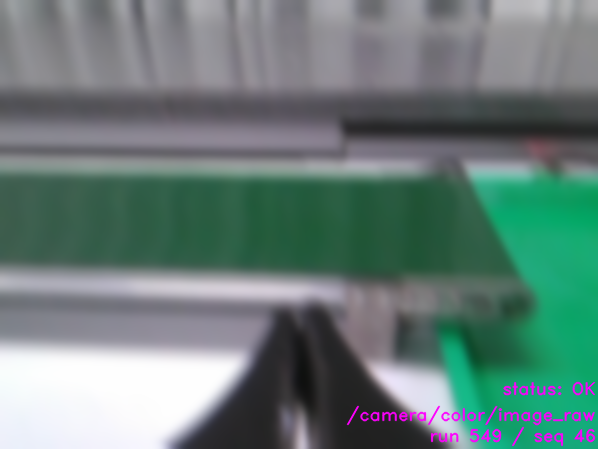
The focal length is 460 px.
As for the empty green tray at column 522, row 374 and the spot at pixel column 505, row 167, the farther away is the spot at pixel column 505, row 167.
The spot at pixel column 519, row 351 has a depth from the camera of 12 inches.
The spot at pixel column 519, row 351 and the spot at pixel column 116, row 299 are 11 inches apart.
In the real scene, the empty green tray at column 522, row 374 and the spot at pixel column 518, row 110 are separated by 14 inches, point to point.
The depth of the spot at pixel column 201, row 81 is 24 inches.
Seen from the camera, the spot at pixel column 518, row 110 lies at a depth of 21 inches.
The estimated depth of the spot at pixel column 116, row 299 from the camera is 13 inches.
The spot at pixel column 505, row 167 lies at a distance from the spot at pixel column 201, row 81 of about 16 inches.
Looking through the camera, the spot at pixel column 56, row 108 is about 23 inches away.
